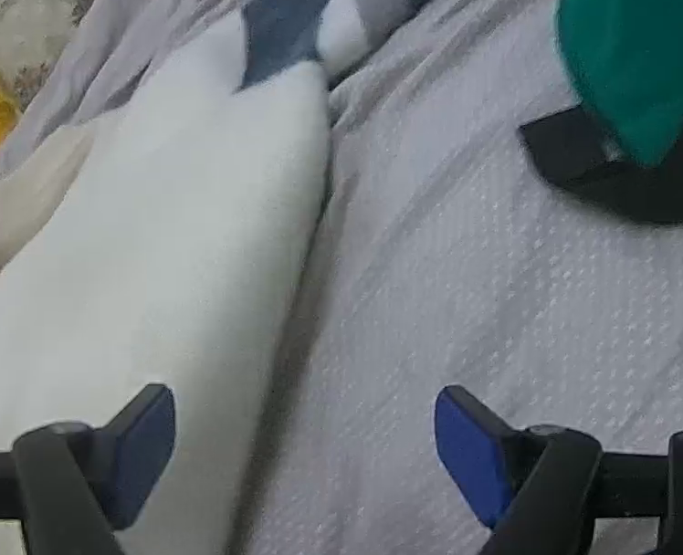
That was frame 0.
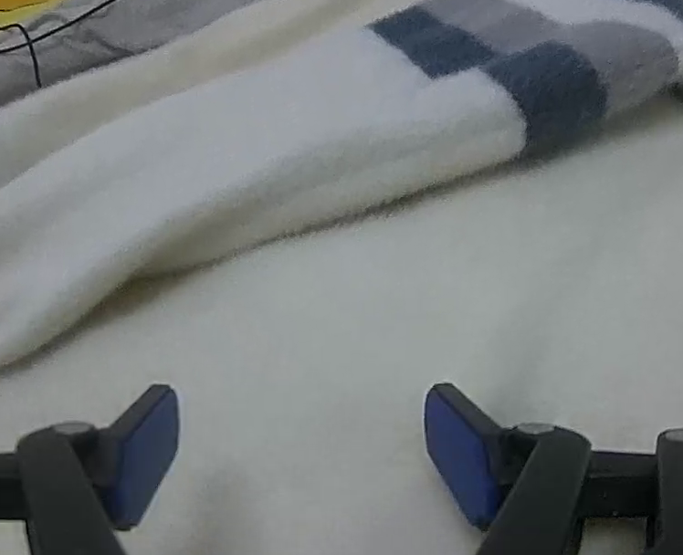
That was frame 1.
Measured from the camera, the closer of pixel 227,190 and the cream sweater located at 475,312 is the cream sweater located at 475,312.
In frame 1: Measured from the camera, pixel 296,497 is 186mm away.
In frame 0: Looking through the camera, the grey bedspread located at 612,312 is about 217mm away.
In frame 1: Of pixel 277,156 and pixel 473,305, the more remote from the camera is pixel 277,156.
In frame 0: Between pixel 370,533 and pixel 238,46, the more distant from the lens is pixel 238,46.
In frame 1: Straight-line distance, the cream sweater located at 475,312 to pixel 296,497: 80mm.
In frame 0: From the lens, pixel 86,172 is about 559mm away.
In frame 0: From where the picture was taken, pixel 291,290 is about 322mm away.
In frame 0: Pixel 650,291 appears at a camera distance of 211mm.
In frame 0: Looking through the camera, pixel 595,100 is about 219mm away.
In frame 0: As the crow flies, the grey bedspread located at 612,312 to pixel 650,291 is 15mm.
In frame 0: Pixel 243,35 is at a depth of 507mm.
